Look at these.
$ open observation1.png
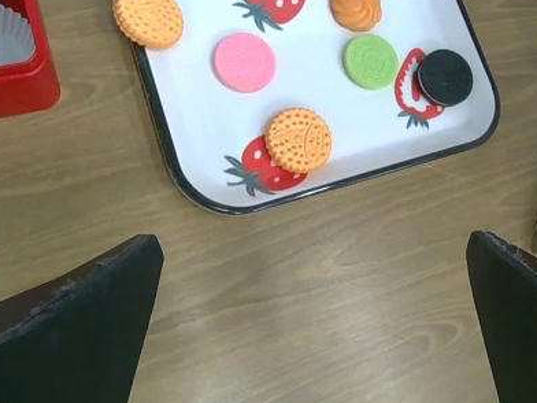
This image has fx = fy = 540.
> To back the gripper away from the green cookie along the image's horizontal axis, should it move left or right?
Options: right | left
left
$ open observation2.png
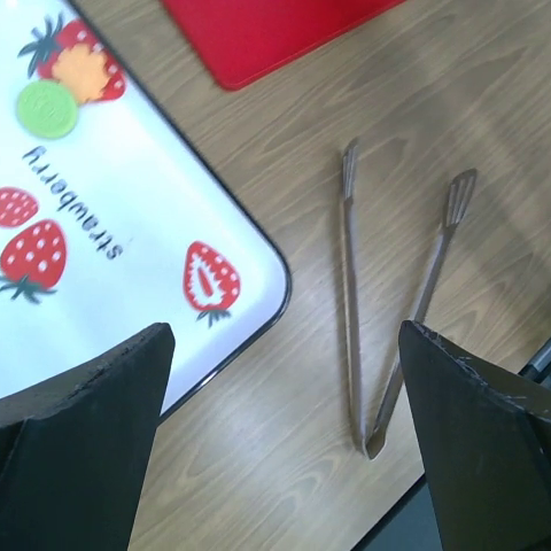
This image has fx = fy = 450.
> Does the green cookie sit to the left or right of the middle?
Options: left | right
left
